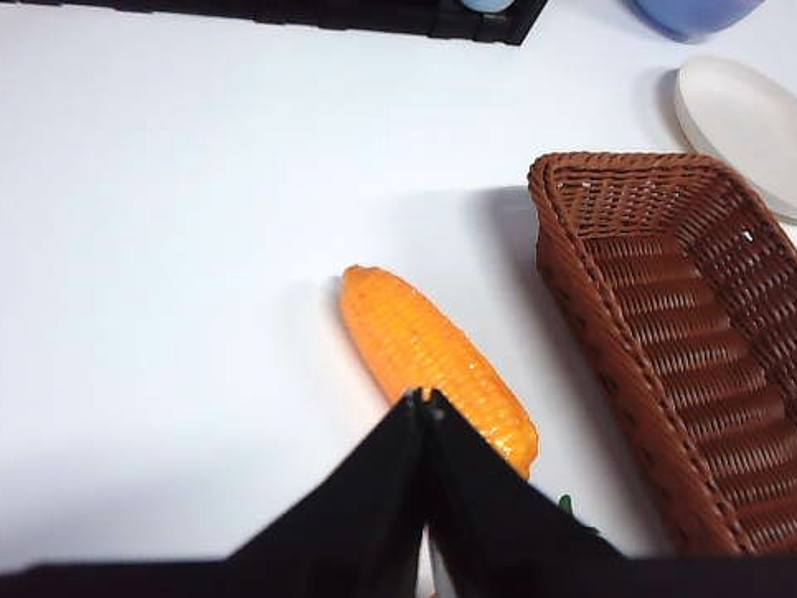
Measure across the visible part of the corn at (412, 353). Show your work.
Real size ≈ 12.6 cm
Edge pixels: (343, 288), (529, 464)
Size in the image = √((529 - 343)² + (464 - 288)²) = 256 px
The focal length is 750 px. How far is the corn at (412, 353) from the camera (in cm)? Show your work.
Depth = focal length × real size / size in the image = 750 × 12.6 / 256 = 36.9 cm
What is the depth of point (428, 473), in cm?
11.1
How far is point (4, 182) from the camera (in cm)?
37.4
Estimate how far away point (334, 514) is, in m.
0.087
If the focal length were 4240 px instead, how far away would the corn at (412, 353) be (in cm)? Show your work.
Depth = focal length × real size / size in the image = 4240 × 12.6 / 256 = 208.7 cm
